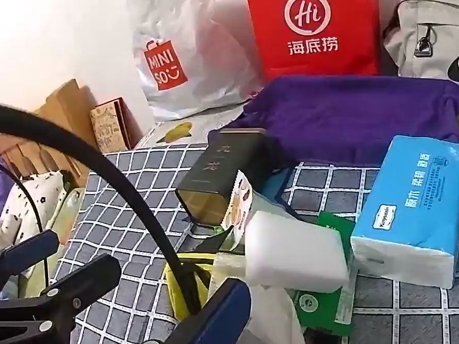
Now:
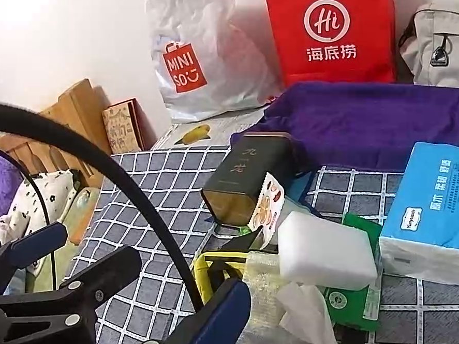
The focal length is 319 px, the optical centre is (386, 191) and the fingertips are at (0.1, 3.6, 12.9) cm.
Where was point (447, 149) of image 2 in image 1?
[427, 143]
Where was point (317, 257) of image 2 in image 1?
[283, 258]
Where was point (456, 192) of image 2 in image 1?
[434, 187]
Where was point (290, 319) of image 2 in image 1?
[256, 323]
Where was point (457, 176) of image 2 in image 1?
[435, 170]
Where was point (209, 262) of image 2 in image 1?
[181, 264]
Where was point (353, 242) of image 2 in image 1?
[323, 242]
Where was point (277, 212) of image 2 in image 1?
[245, 212]
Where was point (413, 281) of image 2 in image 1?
[389, 283]
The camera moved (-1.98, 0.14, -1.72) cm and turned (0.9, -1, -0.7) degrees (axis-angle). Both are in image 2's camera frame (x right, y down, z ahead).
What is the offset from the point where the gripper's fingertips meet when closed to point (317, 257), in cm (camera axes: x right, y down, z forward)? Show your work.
Match in image 1: (283, 258)
Lens distortion: too large to triangulate
Estimated depth ≈ 24.2 cm
Right of the camera ≈ -5.4 cm
Down from the camera ≈ 5.2 cm
From the fingertips = (right, down, depth) - fingertips = (-5.4, 5.2, 24.2) - (0.1, 3.6, 12.9) = (-5.5, 1.6, 11.3) cm
Between the fingers? no
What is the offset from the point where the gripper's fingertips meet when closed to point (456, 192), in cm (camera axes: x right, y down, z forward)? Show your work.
Match in image 1: (434, 187)
Lens distortion: too large to triangulate
Estimated depth ≈ 31.0 cm
Right of the camera = (x - centre x) * depth / focal length = (456 - 386) * 31.0 / 319 = 6.8 cm
Down from the camera = (y - centre y) * depth / focal length = (192 - 191) * 31.0 / 319 = 0.1 cm
From the fingertips = (right, down, depth) - fingertips = (6.8, 0.1, 31.0) - (0.1, 3.6, 12.9) = (6.7, -3.5, 18.1) cm
Between the fingers? no
